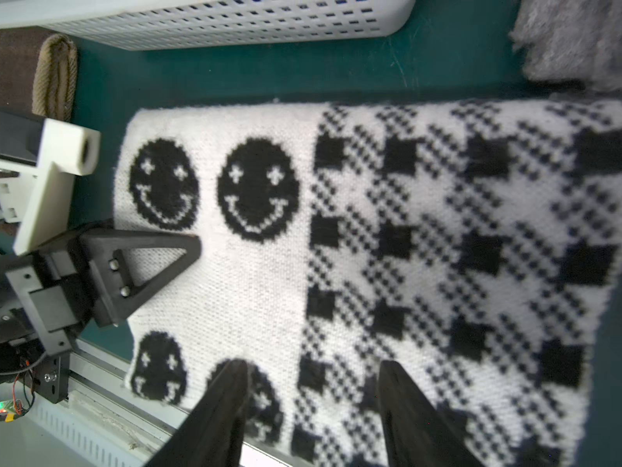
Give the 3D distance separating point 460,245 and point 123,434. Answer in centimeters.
38.6 centimeters.
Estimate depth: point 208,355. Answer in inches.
7.8 inches.
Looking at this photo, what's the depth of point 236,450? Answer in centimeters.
8.6 centimeters.
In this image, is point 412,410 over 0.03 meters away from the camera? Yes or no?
Yes.
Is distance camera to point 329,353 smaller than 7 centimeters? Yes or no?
No.
